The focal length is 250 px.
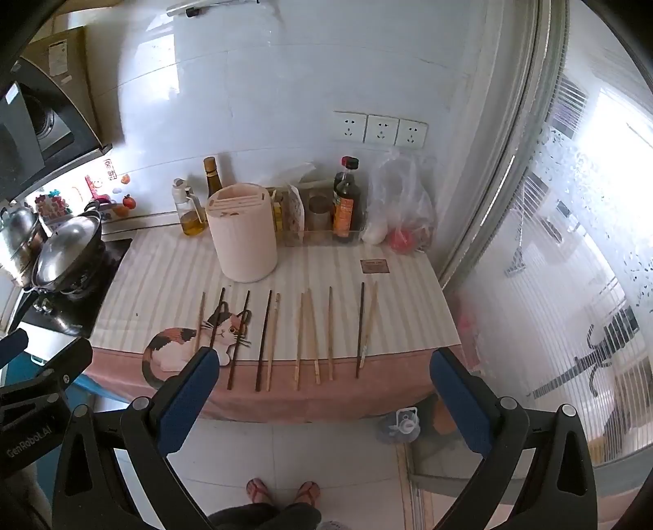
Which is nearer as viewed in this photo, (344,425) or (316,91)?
(316,91)

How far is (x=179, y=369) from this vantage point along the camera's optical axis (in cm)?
45.6

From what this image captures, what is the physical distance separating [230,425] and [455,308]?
44.09 inches

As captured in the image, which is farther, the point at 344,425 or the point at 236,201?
the point at 344,425

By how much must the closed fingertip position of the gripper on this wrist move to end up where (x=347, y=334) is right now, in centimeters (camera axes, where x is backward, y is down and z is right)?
(-41.5, 8.9, 4.3)

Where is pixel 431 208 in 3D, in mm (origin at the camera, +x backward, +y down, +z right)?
(-676, -200, 304)

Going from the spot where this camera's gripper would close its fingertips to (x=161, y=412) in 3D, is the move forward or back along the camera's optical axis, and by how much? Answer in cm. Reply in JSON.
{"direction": "back", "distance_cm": 6.8}

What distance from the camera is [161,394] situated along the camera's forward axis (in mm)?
69

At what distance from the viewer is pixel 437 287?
64.5 centimetres

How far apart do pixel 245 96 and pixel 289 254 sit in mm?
445

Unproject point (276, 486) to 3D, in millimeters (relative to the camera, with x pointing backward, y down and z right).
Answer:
(-852, 956, -234)

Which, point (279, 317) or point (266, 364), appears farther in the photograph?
point (279, 317)

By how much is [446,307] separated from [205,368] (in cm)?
62.7

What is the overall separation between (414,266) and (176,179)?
2.388 feet

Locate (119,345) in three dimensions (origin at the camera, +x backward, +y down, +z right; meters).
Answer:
(-0.463, 0.171, -0.522)

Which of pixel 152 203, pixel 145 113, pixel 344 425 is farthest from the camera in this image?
pixel 344 425

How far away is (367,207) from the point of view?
641mm

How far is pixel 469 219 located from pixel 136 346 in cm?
94.6

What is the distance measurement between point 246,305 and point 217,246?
0.153 metres

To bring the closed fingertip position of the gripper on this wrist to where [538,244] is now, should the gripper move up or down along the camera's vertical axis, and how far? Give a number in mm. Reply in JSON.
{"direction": "up", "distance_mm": 110}

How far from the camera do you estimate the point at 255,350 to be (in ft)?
1.665

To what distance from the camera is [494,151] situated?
18.24 inches

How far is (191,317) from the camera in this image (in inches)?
21.24

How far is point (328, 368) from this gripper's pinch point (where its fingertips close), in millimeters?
394

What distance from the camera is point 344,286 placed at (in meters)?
0.627

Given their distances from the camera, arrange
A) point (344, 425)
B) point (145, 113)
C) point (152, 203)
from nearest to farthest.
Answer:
point (145, 113), point (152, 203), point (344, 425)

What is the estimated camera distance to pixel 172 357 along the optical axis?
18.55 inches
